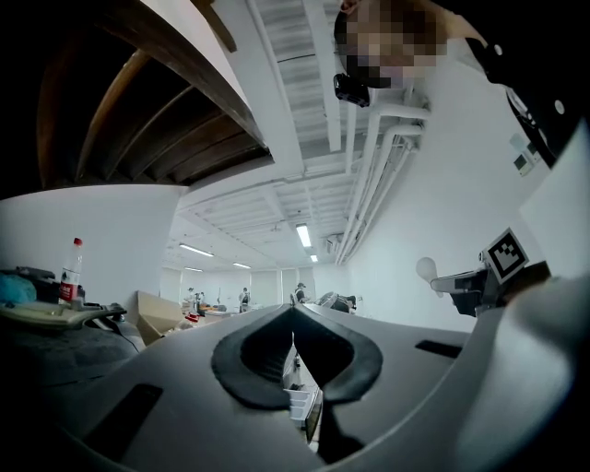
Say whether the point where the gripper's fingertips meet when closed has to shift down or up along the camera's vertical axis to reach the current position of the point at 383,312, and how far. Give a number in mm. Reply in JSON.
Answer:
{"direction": "down", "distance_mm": 1338}

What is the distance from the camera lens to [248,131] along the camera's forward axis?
77.3cm

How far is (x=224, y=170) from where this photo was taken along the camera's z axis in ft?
4.676

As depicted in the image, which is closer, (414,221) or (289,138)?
(289,138)

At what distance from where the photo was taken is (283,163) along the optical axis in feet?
4.067

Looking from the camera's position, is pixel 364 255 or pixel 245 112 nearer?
pixel 245 112

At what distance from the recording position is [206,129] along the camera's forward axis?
0.738 meters

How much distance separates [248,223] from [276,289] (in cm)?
288.0

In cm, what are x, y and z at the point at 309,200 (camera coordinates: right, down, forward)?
(25.3, -49.4, 184.3)

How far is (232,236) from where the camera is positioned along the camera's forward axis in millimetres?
3271

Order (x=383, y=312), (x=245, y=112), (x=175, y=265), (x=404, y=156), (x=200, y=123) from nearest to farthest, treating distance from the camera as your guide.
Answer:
(x=200, y=123) < (x=245, y=112) < (x=404, y=156) < (x=383, y=312) < (x=175, y=265)

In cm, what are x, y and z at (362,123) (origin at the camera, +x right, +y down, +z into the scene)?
(69.7, -109.3, 103.7)

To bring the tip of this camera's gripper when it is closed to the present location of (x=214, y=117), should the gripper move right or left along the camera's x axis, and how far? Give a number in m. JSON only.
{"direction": "left", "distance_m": 0.428}

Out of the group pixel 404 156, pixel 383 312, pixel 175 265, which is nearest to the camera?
pixel 404 156

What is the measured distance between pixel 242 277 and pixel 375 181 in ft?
16.017

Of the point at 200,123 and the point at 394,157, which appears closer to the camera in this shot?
the point at 200,123

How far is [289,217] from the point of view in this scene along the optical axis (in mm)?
2636

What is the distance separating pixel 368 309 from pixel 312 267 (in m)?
2.344

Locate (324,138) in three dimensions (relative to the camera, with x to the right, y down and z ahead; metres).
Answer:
(0.339, -0.997, 1.220)

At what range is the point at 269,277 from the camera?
489.1cm

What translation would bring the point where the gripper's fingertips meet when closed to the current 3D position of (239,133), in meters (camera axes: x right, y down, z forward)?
(-0.368, -0.782, 0.701)

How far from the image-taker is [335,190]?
78.21 inches

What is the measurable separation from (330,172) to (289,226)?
1.420 metres

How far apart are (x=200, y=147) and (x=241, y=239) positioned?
2761 mm

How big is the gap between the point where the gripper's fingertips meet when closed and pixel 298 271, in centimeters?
492.1

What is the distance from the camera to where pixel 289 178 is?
1.422 meters

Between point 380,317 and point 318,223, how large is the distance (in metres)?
2.296
